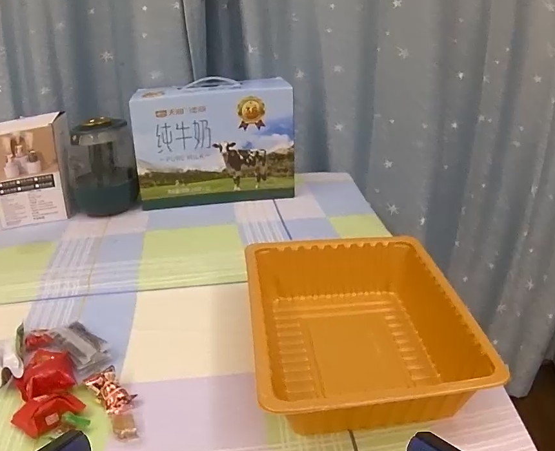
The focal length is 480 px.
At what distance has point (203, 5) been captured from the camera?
0.88 metres

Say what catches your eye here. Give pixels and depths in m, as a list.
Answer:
- orange ribbed plastic tray (380, 397): 0.354 m

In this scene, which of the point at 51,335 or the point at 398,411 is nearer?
the point at 398,411

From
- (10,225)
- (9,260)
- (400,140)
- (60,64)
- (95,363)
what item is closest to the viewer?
(95,363)

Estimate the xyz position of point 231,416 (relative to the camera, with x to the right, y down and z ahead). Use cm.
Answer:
(-4.2, 17.4, 41.9)

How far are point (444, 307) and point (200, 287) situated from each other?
309 millimetres

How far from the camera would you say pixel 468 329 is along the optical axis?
1.418ft

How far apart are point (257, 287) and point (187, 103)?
422 mm

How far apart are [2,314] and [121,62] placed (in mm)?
642

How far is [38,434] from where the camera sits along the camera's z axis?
37.6 centimetres

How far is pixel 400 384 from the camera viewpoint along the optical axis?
455 mm

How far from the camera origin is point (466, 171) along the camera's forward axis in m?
1.21

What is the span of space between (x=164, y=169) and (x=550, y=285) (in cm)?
107.5

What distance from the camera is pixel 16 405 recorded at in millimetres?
422

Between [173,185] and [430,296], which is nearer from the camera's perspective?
[430,296]

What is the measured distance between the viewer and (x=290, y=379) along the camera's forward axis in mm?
462

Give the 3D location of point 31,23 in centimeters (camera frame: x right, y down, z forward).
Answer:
(-49.9, -45.2, 86.9)

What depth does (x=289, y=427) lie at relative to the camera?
408 mm
